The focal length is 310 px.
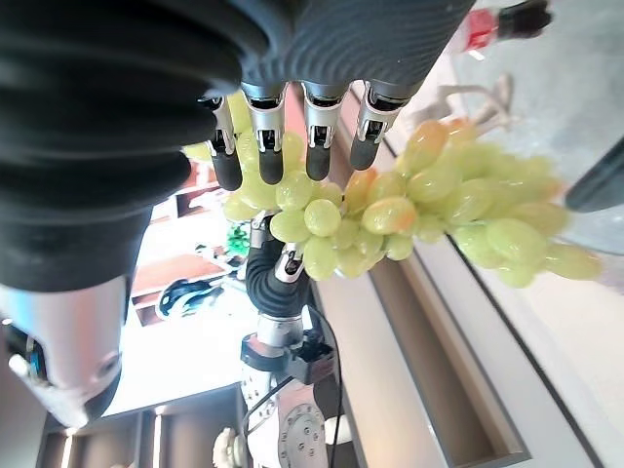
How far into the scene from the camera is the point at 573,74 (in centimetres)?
49.6

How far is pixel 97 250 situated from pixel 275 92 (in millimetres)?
66

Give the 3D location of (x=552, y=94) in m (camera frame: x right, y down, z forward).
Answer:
(0.448, -0.273, 0.540)

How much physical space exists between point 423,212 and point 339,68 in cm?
17.2

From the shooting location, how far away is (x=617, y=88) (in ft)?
1.45

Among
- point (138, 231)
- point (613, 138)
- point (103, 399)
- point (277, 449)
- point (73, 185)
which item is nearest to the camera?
point (73, 185)

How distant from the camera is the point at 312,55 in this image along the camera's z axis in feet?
0.20

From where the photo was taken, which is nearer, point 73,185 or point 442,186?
point 73,185

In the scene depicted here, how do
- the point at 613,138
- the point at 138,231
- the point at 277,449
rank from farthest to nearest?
the point at 613,138 → the point at 277,449 → the point at 138,231

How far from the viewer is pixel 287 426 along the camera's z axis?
0.935 feet

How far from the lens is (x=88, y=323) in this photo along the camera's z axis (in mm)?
98

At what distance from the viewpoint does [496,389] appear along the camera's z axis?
3.893 ft

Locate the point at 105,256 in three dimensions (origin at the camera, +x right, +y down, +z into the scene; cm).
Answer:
(-5.1, 0.2, 8.3)

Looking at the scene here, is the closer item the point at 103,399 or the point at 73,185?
the point at 73,185

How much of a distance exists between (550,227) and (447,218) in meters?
0.06

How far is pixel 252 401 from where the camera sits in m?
0.29

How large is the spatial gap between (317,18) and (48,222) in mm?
65

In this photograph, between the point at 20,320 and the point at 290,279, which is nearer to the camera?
the point at 20,320

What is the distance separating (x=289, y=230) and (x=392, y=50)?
0.459 feet

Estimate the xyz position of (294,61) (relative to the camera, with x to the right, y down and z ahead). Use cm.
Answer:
(-0.1, -3.8, 6.3)

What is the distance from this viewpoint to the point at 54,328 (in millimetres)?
93

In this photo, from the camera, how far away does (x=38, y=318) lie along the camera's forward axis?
88 millimetres

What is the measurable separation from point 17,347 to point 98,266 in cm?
5.8
